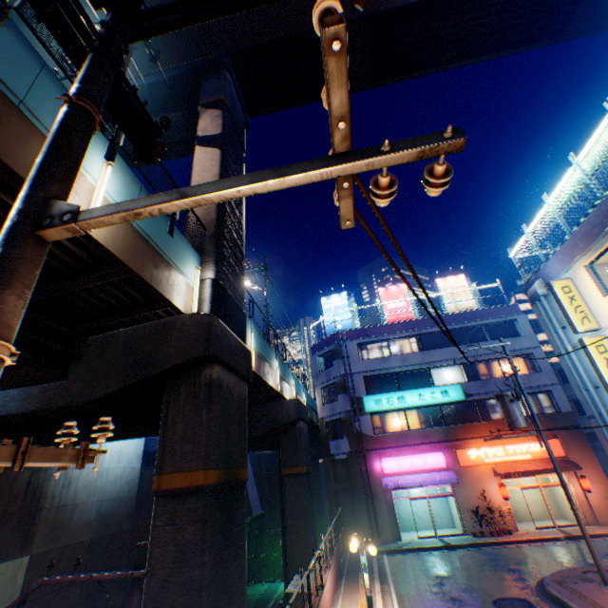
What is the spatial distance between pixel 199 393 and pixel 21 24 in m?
21.3

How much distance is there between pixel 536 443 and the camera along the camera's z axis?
2173 centimetres

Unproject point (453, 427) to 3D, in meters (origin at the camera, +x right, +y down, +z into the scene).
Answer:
(11.32, 9.31, 23.00)

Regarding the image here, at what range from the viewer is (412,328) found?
88.9ft

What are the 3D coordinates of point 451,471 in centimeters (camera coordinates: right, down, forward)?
(1060, 1203, 2181)

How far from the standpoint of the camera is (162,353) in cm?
859

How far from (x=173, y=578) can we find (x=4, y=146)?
8852 mm

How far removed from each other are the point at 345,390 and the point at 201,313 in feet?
62.7

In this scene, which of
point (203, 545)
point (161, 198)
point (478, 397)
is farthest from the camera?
point (478, 397)

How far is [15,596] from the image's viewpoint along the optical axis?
11.2 meters

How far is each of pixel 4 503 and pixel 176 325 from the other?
1032 centimetres

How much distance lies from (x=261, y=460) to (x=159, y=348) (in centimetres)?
4779

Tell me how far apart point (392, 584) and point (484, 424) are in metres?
13.3

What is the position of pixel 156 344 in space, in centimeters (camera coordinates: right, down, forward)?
(-426, 117, 877)

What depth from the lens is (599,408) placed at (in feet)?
42.5

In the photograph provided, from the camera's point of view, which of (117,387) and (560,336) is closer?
(117,387)

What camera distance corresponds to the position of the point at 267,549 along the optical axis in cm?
4216

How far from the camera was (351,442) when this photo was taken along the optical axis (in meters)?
23.7

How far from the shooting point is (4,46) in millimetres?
4836

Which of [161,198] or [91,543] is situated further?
[91,543]

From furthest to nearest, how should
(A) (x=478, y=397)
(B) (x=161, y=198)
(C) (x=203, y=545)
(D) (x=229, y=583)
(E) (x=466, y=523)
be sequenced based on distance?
(A) (x=478, y=397) > (E) (x=466, y=523) > (D) (x=229, y=583) > (C) (x=203, y=545) > (B) (x=161, y=198)

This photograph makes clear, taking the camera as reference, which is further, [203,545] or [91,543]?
[91,543]

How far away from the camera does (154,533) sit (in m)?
7.18
